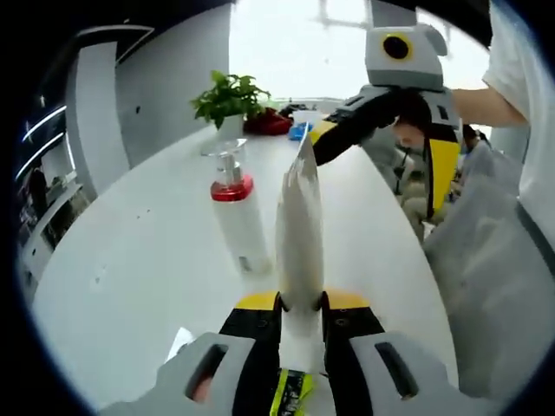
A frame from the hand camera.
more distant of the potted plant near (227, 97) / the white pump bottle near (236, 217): the potted plant
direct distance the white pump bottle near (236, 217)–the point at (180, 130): 2707 mm
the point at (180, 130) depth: 2028 mm
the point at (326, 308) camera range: 88 mm
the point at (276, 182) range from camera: 442 mm
